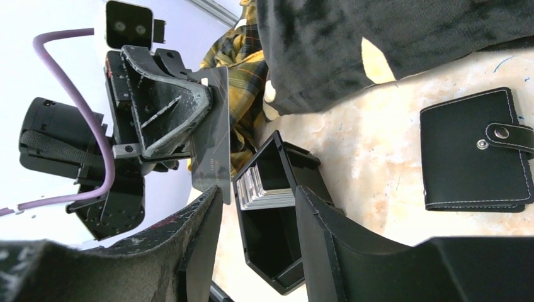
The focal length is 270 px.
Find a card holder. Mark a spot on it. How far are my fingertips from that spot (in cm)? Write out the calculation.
Where the fingertips would meet: at (259, 190), depth: about 14.9 cm
Card holder: at (477, 144), depth: about 23.8 cm
Forward = object depth - fingertip depth = 23.8 - 14.9 = 8.9 cm
Right of the fingertips: about 19.0 cm
Down from the fingertips: about -2.8 cm
Straight-line distance = sqrt(forward^2 + right^2 + down^2) = sqrt(8.9^2 + 19.0^2 + (-2.8)^2) = 21.2 cm
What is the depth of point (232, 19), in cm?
87.9
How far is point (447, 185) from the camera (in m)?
0.25
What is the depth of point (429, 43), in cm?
26.2
